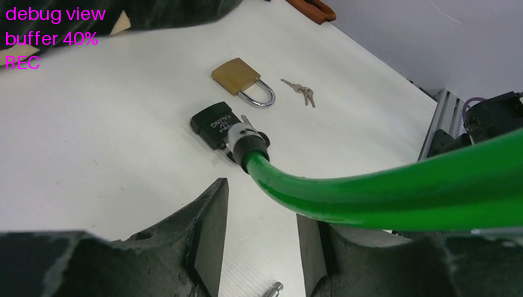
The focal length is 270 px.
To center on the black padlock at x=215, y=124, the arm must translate left.
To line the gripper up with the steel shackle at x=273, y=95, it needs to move 0.6 inches right.
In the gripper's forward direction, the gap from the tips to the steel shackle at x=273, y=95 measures 10.2 inches.
